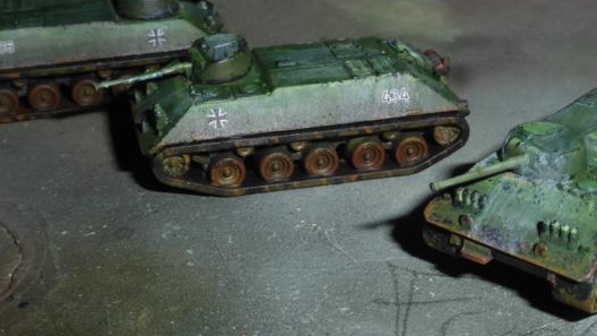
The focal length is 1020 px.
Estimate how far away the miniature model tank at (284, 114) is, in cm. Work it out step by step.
Opposite edges: (137, 142), (466, 100)
Physical size ≈ 6.5 cm
Size in pixels = √((466 − 137)² + (142 − 100)²) = 332 px
Distance from the camera = focal length × physical size ÷ size in pixels = 1020 × 6.5 ÷ 332 = 20.0 cm
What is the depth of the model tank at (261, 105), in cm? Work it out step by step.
Opposite edges: (137, 142), (466, 100)
Physical size ≈ 6.5 cm
Size in pixels = √((466 − 137)² + (142 − 100)²) = 332 px
Distance from the camera = focal length × physical size ÷ size in pixels = 1020 × 6.5 ÷ 332 = 20.0 cm
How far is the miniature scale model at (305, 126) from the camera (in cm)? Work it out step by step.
Opposite edges: (134, 133), (458, 94)
Physical size ≈ 6.4 cm
Size in pixels = √((458 − 134)² + (133 − 94)²) = 326 px
Distance from the camera = focal length × physical size ÷ size in pixels = 1020 × 6.4 ÷ 326 = 20.0 cm
